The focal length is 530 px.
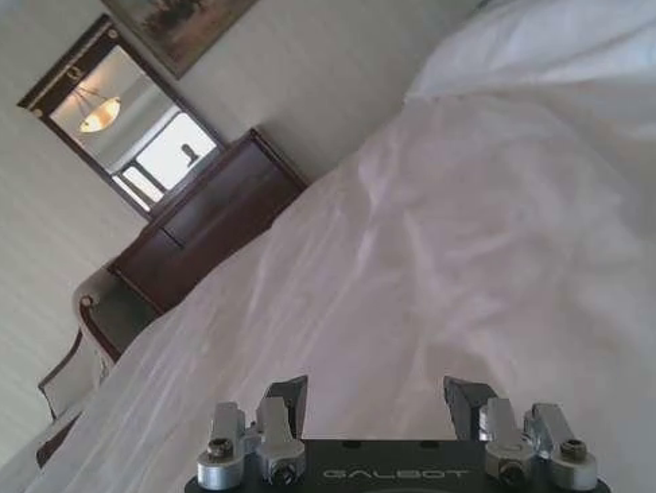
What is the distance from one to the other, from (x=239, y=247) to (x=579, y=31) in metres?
2.498

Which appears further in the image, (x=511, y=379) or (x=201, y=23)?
(x=201, y=23)

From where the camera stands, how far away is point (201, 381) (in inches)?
28.72

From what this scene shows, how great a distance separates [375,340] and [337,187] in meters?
0.721

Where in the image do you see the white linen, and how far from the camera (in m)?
(534, 216), 0.415 m

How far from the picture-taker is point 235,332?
2.679 feet

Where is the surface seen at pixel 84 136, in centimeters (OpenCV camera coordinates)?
(-143.0, -64.3, 319.7)

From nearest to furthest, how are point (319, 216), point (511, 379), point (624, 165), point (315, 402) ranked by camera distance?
point (511, 379)
point (624, 165)
point (315, 402)
point (319, 216)

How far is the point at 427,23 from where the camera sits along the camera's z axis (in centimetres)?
317.7

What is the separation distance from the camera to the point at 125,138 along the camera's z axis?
10.563 feet

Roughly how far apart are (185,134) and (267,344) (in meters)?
2.811

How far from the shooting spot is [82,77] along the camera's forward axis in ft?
10.191

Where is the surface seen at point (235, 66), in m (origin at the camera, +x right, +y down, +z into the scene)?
(-0.542, -1.055, 3.184)

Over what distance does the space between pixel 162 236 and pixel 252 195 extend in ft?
1.782

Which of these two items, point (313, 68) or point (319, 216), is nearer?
point (319, 216)

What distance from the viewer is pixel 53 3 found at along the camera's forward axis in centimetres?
305.3

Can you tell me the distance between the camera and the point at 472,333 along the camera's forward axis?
37.1 centimetres

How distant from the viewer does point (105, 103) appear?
10.371 feet
